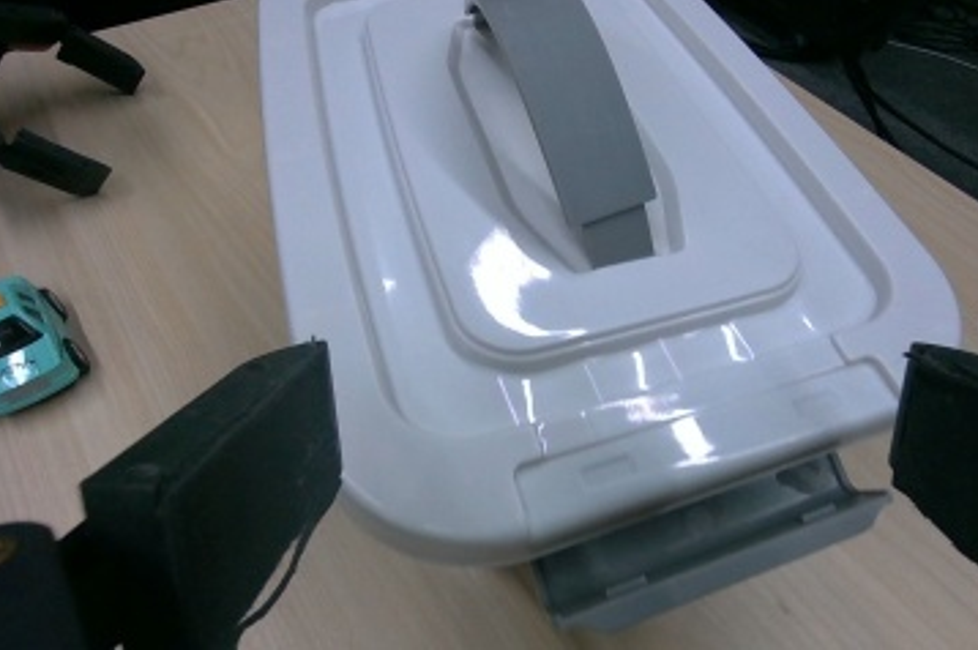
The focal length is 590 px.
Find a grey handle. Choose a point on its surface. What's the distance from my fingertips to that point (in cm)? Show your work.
Where the fingertips would meet: pixel (608, 367), depth ~ 11.2 cm
Grey handle: pixel (539, 25), depth ~ 15.0 cm
Forward = object depth - fingertip depth = 15.0 - 11.2 = 3.8 cm
Right of the fingertips ~ -1.4 cm
Down from the fingertips ~ -8.4 cm
Total distance = sqrt(forward**2 + right**2 + down**2) = sqrt(3.8**2 + (-1.4)**2 + (-8.4)**2) = 9.3 cm
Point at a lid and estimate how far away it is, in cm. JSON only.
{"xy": [580, 378], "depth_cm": 13.9}
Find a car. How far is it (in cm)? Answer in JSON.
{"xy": [36, 361], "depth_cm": 24.5}
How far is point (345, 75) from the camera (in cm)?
19.5
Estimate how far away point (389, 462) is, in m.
0.117
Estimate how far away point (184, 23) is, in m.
0.433
